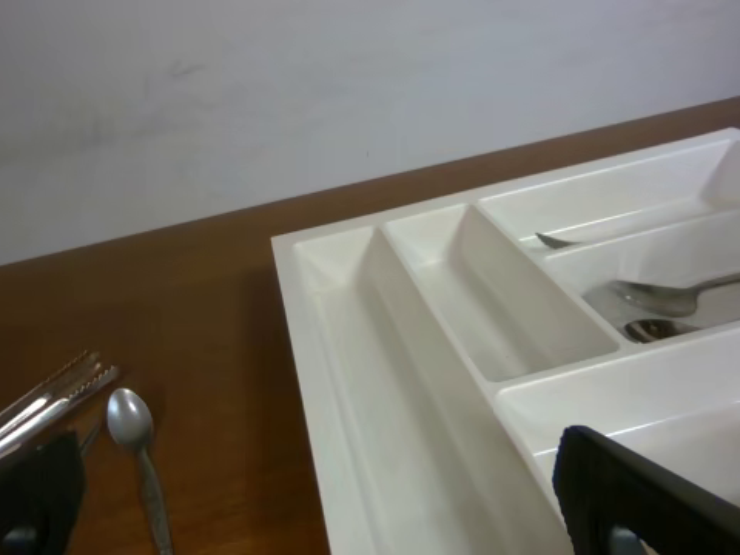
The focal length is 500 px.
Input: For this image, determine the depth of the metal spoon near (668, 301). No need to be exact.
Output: Roughly 0.35 m.
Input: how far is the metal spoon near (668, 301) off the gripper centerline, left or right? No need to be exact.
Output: Right: 0.24 m.
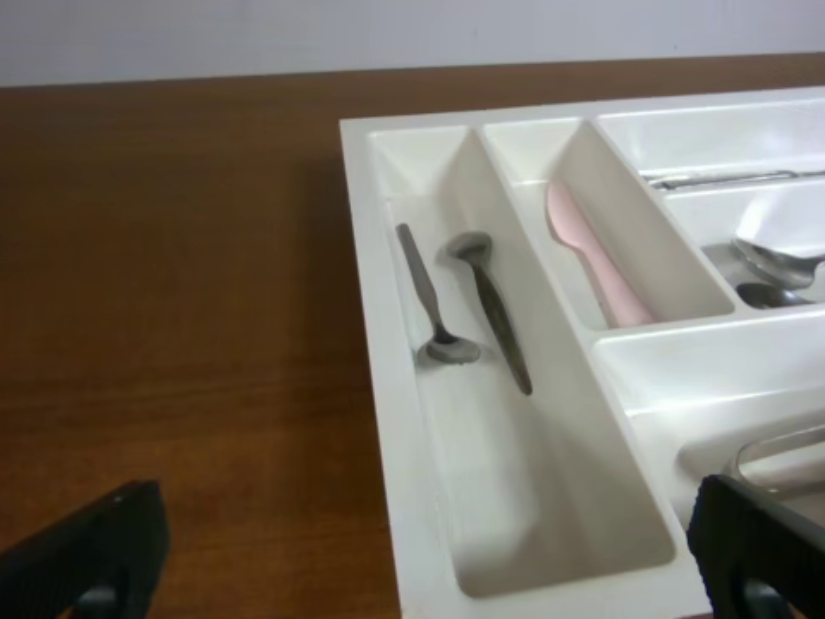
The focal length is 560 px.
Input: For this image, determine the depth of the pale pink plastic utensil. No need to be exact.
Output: Roughly 0.32 m.
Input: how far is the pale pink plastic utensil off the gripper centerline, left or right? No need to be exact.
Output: Right: 0.11 m.
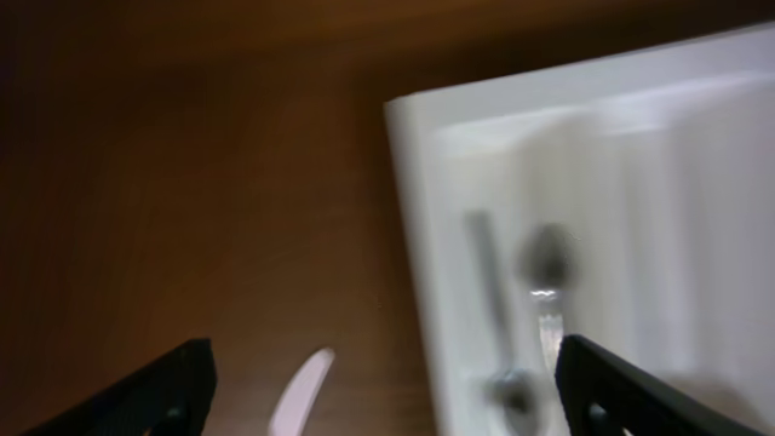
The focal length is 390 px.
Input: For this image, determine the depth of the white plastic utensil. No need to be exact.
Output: Roughly 0.28 m.
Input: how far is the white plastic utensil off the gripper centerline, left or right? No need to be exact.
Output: Left: 0.07 m.
